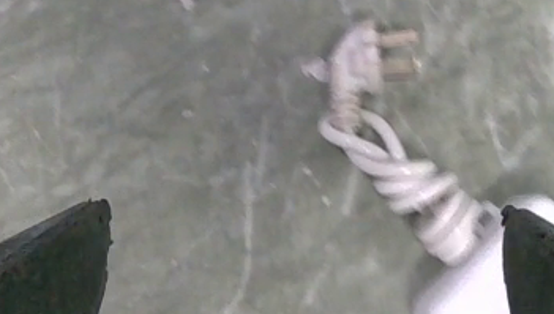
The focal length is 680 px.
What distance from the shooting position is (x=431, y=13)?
33.4 cm

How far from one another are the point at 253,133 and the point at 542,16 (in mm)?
161

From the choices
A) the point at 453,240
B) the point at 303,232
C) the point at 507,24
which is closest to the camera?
the point at 453,240

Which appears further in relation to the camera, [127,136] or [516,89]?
[516,89]

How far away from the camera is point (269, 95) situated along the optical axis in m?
0.321

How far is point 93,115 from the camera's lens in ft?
1.024

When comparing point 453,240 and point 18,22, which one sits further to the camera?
point 18,22

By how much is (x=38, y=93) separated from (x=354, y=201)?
150mm

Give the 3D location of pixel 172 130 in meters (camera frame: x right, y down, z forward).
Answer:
(-0.046, -0.012, 0.314)

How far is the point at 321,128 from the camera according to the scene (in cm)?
32.1

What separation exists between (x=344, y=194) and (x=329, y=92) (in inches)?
1.90

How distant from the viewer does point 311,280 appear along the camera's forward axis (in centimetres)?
31.1

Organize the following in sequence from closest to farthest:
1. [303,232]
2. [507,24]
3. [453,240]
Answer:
1. [453,240]
2. [303,232]
3. [507,24]

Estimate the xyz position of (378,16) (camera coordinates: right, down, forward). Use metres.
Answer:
(0.050, -0.069, 0.332)

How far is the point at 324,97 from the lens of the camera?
12.74 inches

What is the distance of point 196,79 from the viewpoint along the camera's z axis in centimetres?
31.9

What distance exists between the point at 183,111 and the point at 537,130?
6.81 inches

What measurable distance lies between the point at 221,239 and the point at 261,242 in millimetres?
18

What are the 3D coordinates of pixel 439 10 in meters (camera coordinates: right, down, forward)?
(0.082, -0.074, 0.335)

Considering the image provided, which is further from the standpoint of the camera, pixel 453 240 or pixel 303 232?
pixel 303 232

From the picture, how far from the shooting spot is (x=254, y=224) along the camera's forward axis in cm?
31.2

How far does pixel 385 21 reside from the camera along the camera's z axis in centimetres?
33.2
